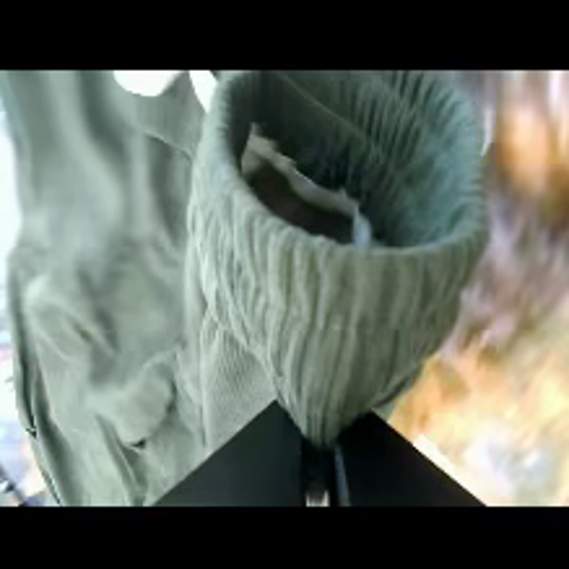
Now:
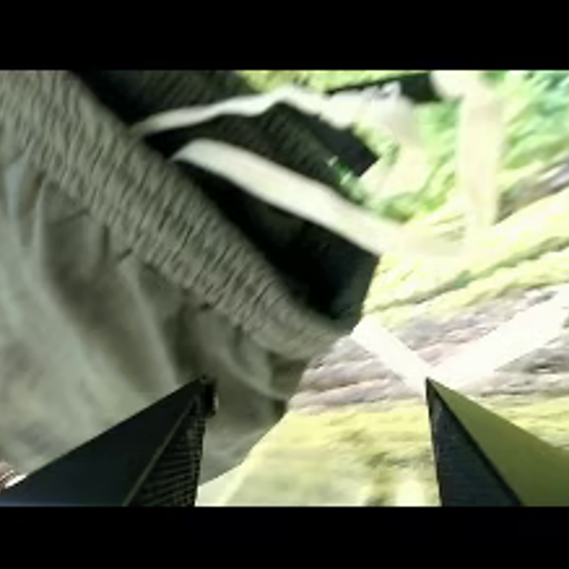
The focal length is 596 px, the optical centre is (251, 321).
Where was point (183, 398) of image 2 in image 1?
on the gripper
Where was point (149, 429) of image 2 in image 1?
on the gripper
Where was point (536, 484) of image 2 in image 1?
on the gripper
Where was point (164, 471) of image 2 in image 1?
on the gripper
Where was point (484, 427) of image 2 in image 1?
on the gripper
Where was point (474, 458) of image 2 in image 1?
on the gripper
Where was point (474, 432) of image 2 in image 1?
on the gripper
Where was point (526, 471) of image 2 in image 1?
on the gripper
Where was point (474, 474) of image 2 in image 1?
on the gripper
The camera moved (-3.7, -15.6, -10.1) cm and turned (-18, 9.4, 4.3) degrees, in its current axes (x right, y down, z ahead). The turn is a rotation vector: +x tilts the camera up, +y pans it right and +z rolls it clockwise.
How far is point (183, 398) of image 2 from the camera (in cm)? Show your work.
Match in image 1: it moves with the camera, so can't triangulate
Estimated depth ≈ 14.9 cm
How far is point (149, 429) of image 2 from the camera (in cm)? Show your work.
Match in image 1: it moves with the camera, so can't triangulate
Estimated depth ≈ 13.0 cm
